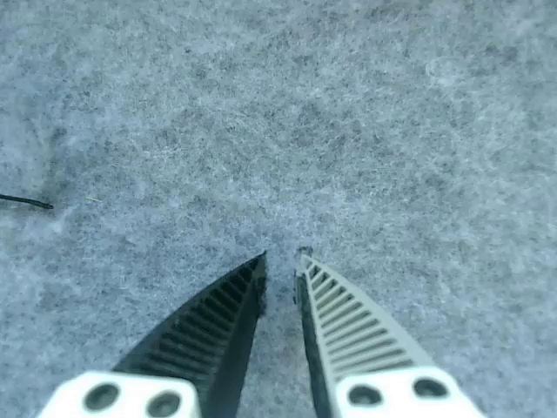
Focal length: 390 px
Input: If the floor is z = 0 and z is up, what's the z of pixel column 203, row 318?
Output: roughly 3.6 cm
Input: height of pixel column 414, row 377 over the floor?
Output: roughly 5.4 cm
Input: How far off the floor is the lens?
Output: roughly 13.4 cm
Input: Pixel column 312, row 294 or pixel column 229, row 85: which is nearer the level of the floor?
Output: pixel column 229, row 85
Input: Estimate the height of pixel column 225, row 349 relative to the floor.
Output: roughly 4.4 cm
